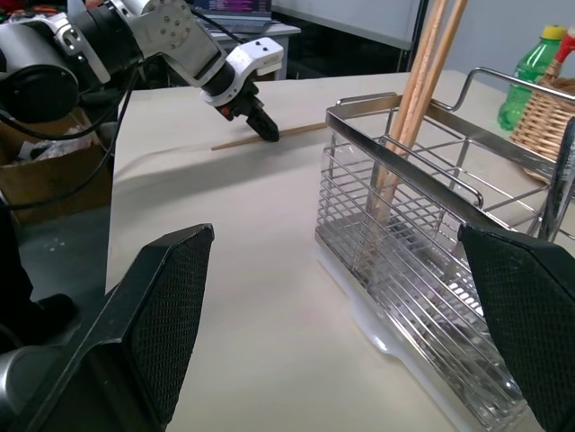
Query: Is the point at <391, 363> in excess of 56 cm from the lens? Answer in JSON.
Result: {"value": false}
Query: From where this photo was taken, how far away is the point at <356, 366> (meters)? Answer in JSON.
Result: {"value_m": 0.255}
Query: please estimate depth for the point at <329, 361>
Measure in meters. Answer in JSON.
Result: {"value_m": 0.257}
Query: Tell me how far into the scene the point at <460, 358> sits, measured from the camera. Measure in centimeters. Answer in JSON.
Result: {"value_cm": 20.8}
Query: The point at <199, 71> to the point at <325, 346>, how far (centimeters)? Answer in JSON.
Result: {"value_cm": 32.0}
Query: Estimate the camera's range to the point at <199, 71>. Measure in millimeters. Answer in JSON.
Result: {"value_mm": 399}
